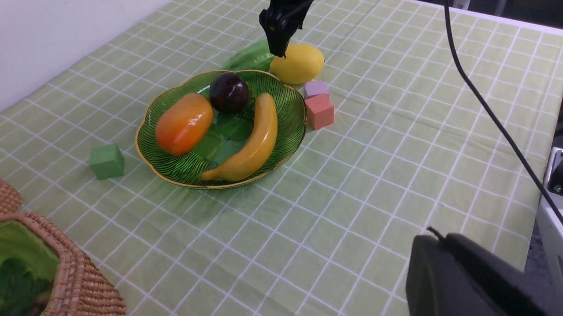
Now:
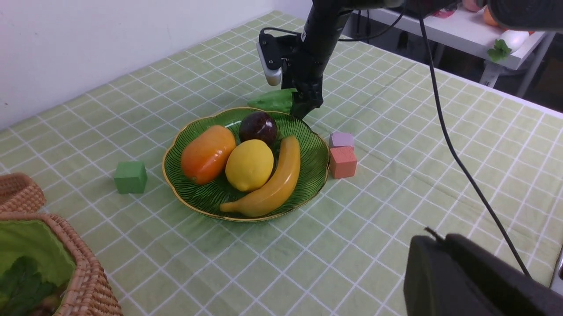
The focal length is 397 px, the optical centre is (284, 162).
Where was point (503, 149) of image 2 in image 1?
[481, 71]
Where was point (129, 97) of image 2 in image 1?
[92, 80]
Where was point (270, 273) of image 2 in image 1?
[262, 233]
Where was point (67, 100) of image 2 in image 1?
[29, 93]
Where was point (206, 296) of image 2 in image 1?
[202, 266]
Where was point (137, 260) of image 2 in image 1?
[128, 242]
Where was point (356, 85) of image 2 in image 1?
[325, 29]
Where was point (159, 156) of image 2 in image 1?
[132, 136]
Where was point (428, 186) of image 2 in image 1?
[409, 122]
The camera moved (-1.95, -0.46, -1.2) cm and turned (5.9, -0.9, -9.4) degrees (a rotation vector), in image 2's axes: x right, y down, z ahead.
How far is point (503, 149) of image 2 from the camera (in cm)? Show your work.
In image 1: (481, 71)
Lens distortion: small
With the camera's turn undone = (481, 71) rotated by (-5.9, 0.9, 9.4) degrees = (495, 146)
Disparity in x = 495 - 503 = -8 px, too small to triangulate
Depth by eye ≈ 66.1 cm
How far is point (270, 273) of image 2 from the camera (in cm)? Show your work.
In image 1: (262, 233)
Lens distortion: small
With the camera's turn undone = (262, 233) rotated by (-5.9, 0.9, 9.4) degrees = (253, 272)
Disparity in x = 253 - 270 = -17 px
Pixels from centre = 253 - 284 = -31 px
Depth = (focal length · move right - pixels from centre · move ahead) / disparity = (397 · (-1.95) - (-31) · (-1.2)) / (-17) = (-774.15 - 37.2) / (-17) = -811.35 / (-17) = 47.7 cm
